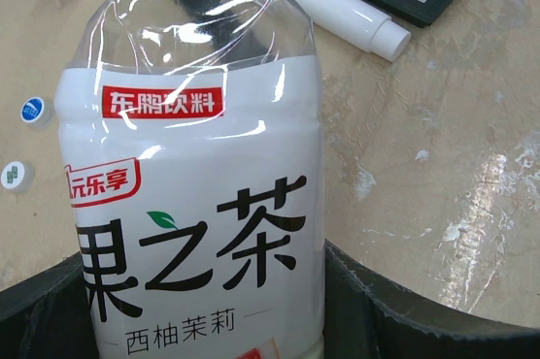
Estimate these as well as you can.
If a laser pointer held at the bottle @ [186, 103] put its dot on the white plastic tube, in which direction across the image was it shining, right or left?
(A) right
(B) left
(A)
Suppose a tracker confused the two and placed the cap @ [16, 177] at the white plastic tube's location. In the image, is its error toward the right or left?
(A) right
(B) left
(A)
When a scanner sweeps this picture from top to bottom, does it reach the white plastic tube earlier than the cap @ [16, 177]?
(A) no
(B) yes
(B)
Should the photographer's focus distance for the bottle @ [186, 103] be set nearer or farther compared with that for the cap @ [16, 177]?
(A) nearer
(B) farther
(A)
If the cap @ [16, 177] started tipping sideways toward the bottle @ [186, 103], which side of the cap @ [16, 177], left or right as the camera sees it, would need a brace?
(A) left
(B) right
(B)
